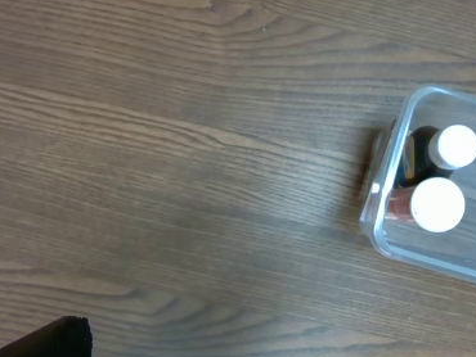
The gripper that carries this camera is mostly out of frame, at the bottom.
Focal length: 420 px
What's the approach-axis offset to the bottle at (425, 204) from the fingertips? No need to be exact.

16 cm

How far to the side of the end effector does the bottle at (425, 204) lie? No need to be exact.

right by 9 cm

